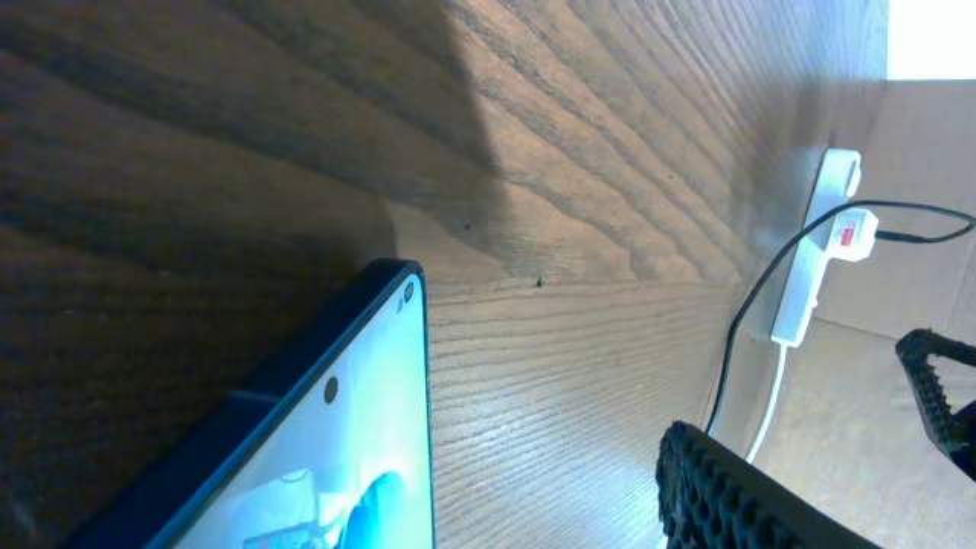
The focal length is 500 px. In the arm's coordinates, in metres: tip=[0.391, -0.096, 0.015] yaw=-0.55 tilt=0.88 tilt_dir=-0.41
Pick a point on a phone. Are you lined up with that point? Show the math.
Phone: at (321, 485)
Spot straight below the gripper: (445, 426)
Gap right in the image ≈ -0.031 m
Gap up in the image ≈ 0.009 m, ignoring height (the point only appears below the landing spot because of the viewpoint)
Image right, in the arm's axes = (cos(yaw), sin(yaw)) = (cos(-0.55), sin(-0.55)) = (0.853, -0.523)
Image up, in the arm's axes = (-sin(yaw), cos(yaw)) = (0.523, 0.853)
Move = gap right × image right + gap up × image up = -0.031 × (0.853, -0.523) + 0.009 × (0.523, 0.853) = (-0.022, 0.024) m
Target = tip + move = (0.391, -0.096) + (-0.022, 0.024) = (0.369, -0.072) m
Length of the move = √((-0.022)² + 0.024²) = 0.033 m
Lined up (within 0.02 m)? 0.033 ≥ 0.02, so no
